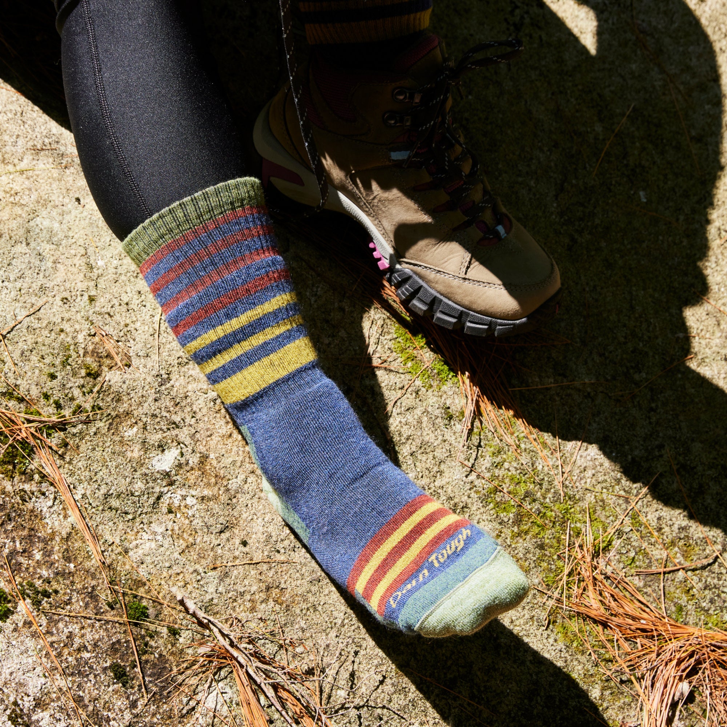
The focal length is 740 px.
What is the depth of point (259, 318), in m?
0.481
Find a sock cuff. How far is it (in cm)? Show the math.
Location: (194, 214)
Edge pixels: (124, 248), (261, 184)
Apparent span = √((261 - 124)² + (248 - 184)²) = 151 px
Real span ≈ 9.3 cm
Distance = focal length · real span / apparent span = 740 · 9.3 / 151 = 45.6 cm
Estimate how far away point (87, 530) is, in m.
0.551
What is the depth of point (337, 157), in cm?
56.1
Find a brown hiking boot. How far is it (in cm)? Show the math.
Location: (413, 189)
Edge pixels: (306, 67), (533, 325)
Apparent span = √((533 - 306)² + (325 - 67)²) = 344 px
Real span ≈ 26.4 cm
Distance = focal length · real span / apparent span = 740 · 26.4 / 344 = 56.8 cm
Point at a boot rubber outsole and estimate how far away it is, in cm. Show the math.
Location: (384, 252)
Edge pixels: (253, 139), (510, 335)
Apparent span = √((510 - 253)² + (335 - 139)²) = 323 px
Real span ≈ 25.5 cm
Distance = focal length · real span / apparent span = 740 · 25.5 / 323 = 58.4 cm
